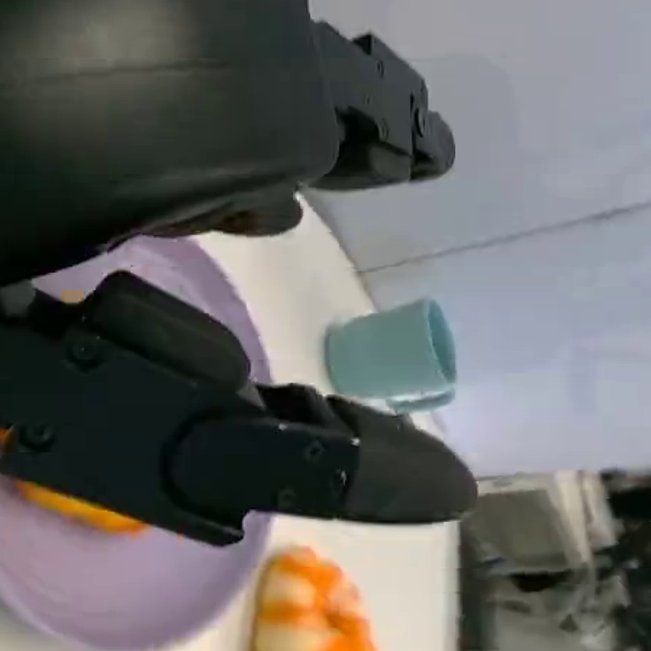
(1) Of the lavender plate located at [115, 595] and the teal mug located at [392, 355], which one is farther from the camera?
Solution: teal mug
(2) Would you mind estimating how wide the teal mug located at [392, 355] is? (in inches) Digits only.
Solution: 4.5
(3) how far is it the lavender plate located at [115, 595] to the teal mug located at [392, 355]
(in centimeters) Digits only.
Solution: 27.3
